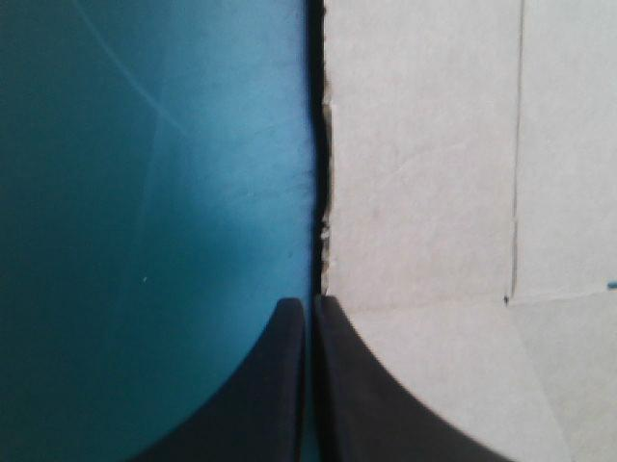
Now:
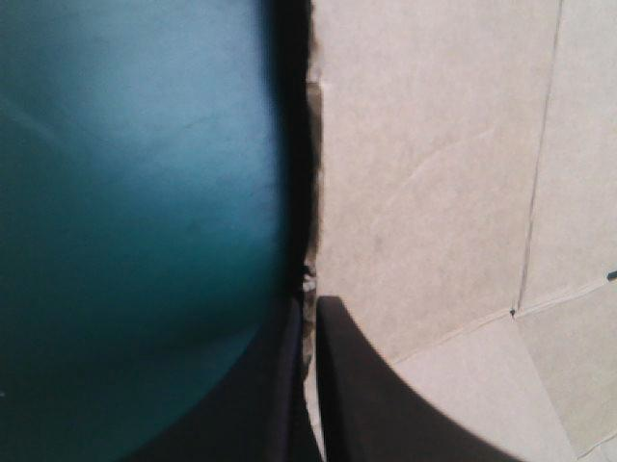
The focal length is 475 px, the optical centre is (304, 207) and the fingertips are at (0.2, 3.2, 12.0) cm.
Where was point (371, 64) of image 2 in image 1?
[364, 94]
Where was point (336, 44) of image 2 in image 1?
[340, 82]
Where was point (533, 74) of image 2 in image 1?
[499, 105]
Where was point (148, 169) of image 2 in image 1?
[233, 156]
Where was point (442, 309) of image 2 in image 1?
[433, 279]
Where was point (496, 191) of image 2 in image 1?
[475, 191]
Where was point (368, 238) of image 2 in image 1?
[367, 209]
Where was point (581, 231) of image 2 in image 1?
[571, 238]
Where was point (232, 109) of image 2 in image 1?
[284, 124]
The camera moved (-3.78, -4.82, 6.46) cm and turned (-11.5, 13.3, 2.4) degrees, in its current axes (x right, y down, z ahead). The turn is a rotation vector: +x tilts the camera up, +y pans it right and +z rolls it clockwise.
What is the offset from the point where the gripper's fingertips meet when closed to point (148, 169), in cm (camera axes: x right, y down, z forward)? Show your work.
Same point in image 1: (233, 156)
Lens distortion: small
Corrected for the turn = (233, 156) rotated by (11.5, -13.3, -2.4) degrees = (103, 55)
Shift in y = 55 - 169 = -114 px
Pixels from centre = 55 - 207 = -152 px
Depth = (focal length * move down - pixels from centre * move ahead) / shift = (475 * (-4.82) - (-152) * 6.46) / (-114) = (-2289.5 - (-981.92)) / (-114) = -1307.58 / (-114) = 11.5 cm
Right of the camera = (x - centre x) * depth / focal length = (148 - 304) * 11.5 / 475 = -3.8 cm
Down from the camera = (y - centre y) * depth / focal length = (169 - 207) * 11.5 / 475 = -0.9 cm
Offset = (right, down, depth) - fingertips = (-3.8, -0.9, 11.5) - (0.2, 3.2, 12.0) = (-4.0, -4.1, -0.5) cm
Between the fingers? no
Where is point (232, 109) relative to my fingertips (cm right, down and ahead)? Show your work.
Same point in image 1: (284, 124)
Lens distortion: small
Corrected for the turn = (284, 124) rotated by (11.5, -13.3, -2.4) degrees = (159, 18)
Shift in y = 18 - 109 = -91 px
Pixels from centre = 18 - 207 = -189 px
Depth = (focal length * move down - pixels from centre * move ahead) / shift = (475 * (-4.82) - (-189) * 6.46) / (-91) = (-2289.5 - (-1220.94)) / (-91) = -1068.56 / (-91) = 11.7 cm
Right of the camera = (x - centre x) * depth / focal length = (232 - 304) * 11.7 / 475 = -1.8 cm
Down from the camera = (y - centre y) * depth / focal length = (109 - 207) * 11.7 / 475 = -2.4 cm
Offset = (right, down, depth) - fingertips = (-1.8, -2.4, 11.7) - (0.2, 3.2, 12.0) = (-2.0, -5.6, -0.3) cm
Between the fingers? no
